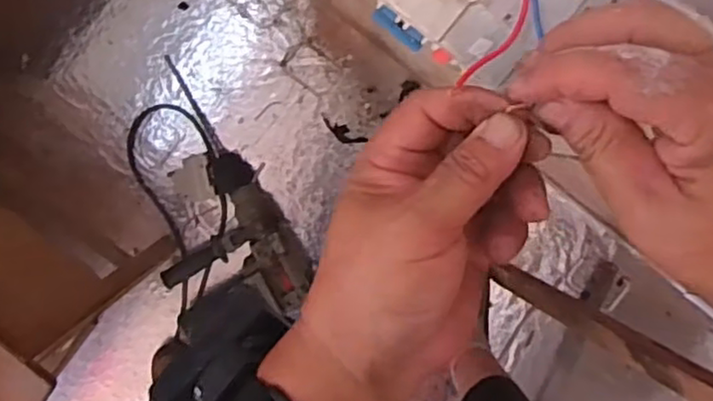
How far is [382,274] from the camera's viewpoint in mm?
274

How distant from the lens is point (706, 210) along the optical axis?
0.249 m

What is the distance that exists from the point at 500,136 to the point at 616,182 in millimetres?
46

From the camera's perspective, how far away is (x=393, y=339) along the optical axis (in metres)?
0.281

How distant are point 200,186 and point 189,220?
0.074 m

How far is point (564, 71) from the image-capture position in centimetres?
25.7

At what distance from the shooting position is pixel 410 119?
0.968ft

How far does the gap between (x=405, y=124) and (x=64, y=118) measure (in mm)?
1007

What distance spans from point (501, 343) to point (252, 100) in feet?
1.921

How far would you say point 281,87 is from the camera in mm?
1085

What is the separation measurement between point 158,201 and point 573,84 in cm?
96.4

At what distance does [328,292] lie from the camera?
0.956ft

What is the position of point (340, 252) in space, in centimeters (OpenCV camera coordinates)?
(-0.8, 2.1, 28.7)

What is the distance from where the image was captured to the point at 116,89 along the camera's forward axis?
3.559ft

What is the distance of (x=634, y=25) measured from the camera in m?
0.258

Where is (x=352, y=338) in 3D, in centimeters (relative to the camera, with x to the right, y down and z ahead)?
(-0.3, 5.6, 28.1)

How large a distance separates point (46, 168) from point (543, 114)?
1072 mm

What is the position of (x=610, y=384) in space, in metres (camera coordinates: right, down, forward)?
(0.425, 0.307, 1.211)
